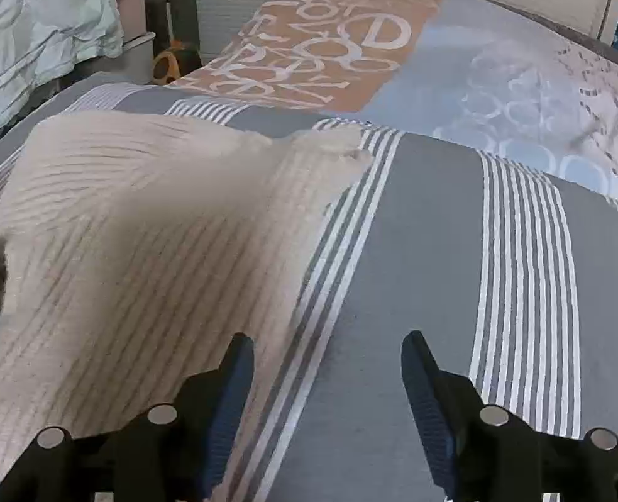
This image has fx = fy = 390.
Input: Has point (535, 37) got more than 200 cm of space between it and the camera?
Output: no
Input: In this picture, how far from the camera is point (470, 439)? Measure in cm.
Output: approx. 7.0 cm
Input: what depth is the striped bedspread at (530, 284) at
Measure in cm.
Output: approx. 25.7 cm
Input: How long would a straight line from point (470, 439) to point (486, 90) be? Measure in cm.
Output: approx. 89.0 cm
Input: depth of point (564, 223)
Measure in cm.
Output: approx. 30.0 cm
Input: Is distance camera to point (421, 487) smaller than 8.5 cm?
Output: no
